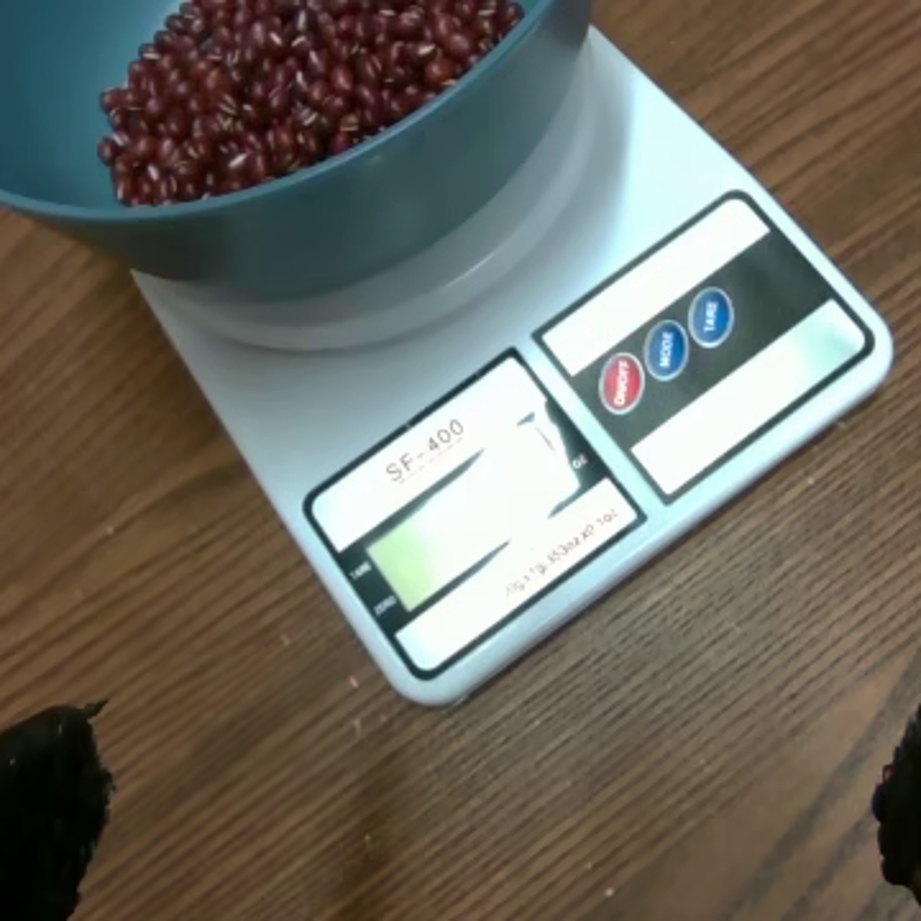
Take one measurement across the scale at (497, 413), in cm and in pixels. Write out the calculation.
Physical size ≈ 15.1 cm
Edges: (275, 505), (753, 176)
Size in pixels = sqrt((753 - 275)^2 + (505 - 176)^2) = 580 px
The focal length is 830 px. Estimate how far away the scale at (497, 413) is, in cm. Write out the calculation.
Distance from the camera = focal length * physical size / size in pixels = 830 * 15.1 / 580 = 21.6 cm
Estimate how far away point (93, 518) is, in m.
0.241
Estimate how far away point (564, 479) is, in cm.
20.5
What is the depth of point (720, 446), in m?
0.204
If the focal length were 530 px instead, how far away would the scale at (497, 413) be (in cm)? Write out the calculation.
Distance from the camera = focal length * physical size / size in pixels = 530 * 15.1 / 580 = 13.8 cm
